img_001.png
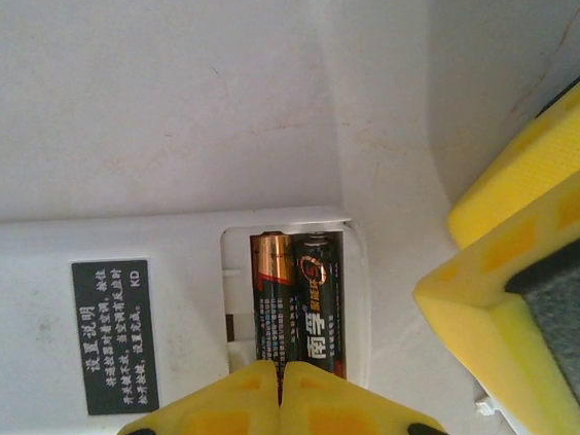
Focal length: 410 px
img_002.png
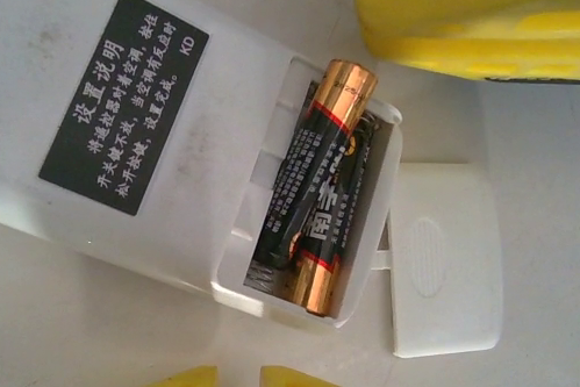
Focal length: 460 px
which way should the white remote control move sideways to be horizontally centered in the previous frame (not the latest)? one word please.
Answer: Right
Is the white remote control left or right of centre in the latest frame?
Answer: Left
